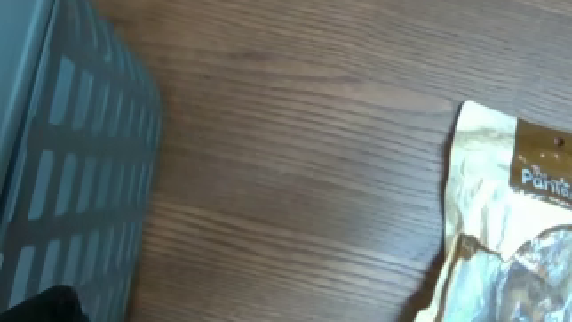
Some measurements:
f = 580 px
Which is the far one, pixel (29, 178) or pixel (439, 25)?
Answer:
pixel (439, 25)
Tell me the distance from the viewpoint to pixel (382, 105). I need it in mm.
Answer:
433
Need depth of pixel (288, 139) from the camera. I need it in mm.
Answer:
440
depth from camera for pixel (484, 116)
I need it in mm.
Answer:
419
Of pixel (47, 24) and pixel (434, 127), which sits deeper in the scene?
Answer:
pixel (434, 127)
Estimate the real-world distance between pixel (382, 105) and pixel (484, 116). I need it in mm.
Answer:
77
